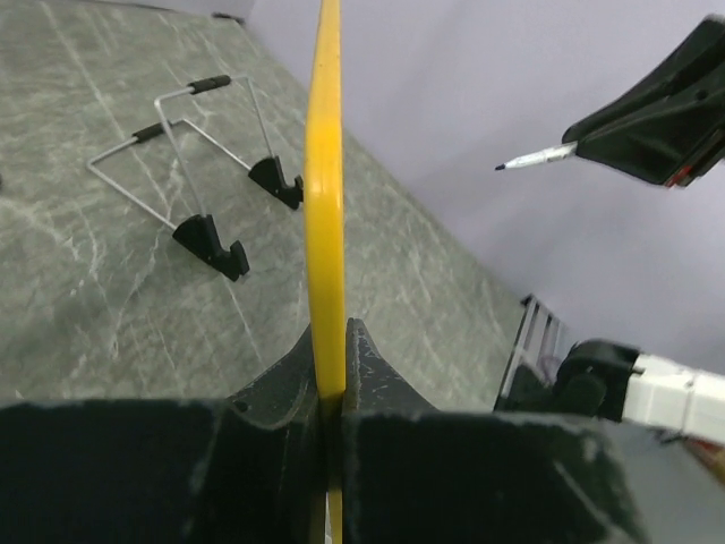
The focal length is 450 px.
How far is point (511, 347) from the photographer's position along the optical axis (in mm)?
641

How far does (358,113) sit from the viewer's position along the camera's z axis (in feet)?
2.526

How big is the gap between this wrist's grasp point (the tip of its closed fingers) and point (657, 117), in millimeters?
278

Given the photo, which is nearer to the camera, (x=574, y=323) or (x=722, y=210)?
(x=722, y=210)

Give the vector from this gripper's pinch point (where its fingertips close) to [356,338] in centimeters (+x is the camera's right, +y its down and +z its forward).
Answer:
(0.5, -0.1, -3.1)

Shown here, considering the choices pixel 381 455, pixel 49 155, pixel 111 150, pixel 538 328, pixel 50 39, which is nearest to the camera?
pixel 381 455

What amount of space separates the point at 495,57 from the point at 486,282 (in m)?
0.339

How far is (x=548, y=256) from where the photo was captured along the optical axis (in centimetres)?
73.6

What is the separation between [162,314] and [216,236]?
0.088 m

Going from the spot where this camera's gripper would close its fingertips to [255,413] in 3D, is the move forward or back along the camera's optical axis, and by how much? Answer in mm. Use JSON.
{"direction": "back", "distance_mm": 78}

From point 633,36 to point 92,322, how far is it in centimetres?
69.6

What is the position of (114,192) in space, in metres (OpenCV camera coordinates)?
(-0.226, -0.076, 0.404)

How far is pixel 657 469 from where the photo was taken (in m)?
0.669

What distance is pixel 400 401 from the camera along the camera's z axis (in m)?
0.079

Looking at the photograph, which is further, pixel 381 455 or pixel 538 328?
pixel 538 328

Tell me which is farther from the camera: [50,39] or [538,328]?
[538,328]

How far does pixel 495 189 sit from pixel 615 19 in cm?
27.1

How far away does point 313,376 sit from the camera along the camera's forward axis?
93 millimetres

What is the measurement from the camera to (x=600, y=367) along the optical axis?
0.448 meters

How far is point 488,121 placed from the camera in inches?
27.06

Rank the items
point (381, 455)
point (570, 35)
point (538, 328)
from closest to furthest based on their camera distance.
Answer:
point (381, 455) < point (570, 35) < point (538, 328)

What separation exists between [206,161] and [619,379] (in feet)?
1.622

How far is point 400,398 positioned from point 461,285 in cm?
60.2

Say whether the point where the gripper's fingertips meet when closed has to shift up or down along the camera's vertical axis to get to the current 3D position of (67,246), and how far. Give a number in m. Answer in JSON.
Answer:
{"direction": "up", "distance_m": 0.040}

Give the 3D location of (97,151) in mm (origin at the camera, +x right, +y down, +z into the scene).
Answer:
(-251, -118, 419)

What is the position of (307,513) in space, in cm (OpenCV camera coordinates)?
(-0.9, 3.9, 7.3)

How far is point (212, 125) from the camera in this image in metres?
0.548
